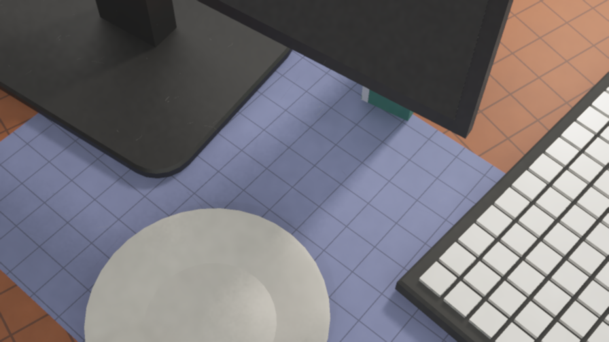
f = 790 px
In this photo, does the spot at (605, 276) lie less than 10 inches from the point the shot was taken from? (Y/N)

N

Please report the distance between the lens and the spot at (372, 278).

20 inches

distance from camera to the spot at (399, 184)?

21 inches

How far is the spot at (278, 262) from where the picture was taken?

19 inches

